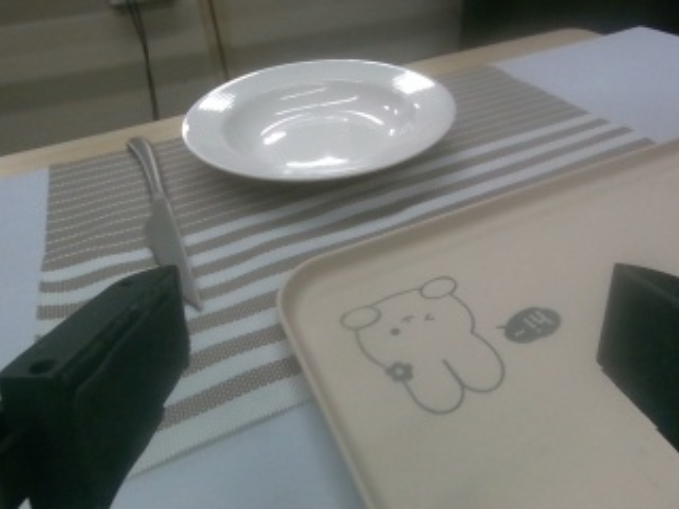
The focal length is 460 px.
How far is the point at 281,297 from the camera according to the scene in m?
0.23

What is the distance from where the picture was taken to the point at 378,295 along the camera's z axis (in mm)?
245

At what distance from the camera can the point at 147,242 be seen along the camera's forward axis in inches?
11.51

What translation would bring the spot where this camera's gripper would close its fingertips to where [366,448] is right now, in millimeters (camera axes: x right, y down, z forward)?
(-2, 71, 71)

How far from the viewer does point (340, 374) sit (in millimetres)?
210

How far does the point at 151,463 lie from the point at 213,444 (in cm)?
2.4

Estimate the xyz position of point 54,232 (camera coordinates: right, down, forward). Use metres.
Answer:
(-0.191, -0.015, 0.308)

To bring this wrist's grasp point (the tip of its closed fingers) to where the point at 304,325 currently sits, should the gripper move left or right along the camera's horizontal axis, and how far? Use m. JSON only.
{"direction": "left", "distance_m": 0.030}

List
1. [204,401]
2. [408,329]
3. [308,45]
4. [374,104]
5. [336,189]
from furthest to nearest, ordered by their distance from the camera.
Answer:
[308,45] > [374,104] > [336,189] > [408,329] > [204,401]

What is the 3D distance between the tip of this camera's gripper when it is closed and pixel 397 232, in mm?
157

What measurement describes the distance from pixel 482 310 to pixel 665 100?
0.33 meters

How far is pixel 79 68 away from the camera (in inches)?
47.69

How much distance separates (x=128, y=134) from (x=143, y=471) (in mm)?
381

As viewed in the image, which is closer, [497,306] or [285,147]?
[497,306]

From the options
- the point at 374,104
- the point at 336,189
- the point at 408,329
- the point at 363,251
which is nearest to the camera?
the point at 408,329

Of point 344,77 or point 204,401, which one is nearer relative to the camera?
point 204,401

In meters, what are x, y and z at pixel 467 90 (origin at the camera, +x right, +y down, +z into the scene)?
(0.126, -0.162, 0.448)

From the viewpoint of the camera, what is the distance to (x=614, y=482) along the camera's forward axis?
16.9cm

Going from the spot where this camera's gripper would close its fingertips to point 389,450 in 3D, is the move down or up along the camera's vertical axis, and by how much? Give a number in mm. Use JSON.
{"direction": "down", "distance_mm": 72}

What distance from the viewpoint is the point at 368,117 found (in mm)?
391

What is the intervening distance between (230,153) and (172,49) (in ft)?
3.79

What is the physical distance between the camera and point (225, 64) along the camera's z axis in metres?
1.39

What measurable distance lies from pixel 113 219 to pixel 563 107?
0.39 metres

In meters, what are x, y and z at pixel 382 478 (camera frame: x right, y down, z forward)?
(0.017, 0.085, 0.175)

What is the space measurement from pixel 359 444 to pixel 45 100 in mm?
1386

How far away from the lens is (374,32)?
151.7 cm

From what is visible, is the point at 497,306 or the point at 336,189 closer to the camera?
the point at 497,306
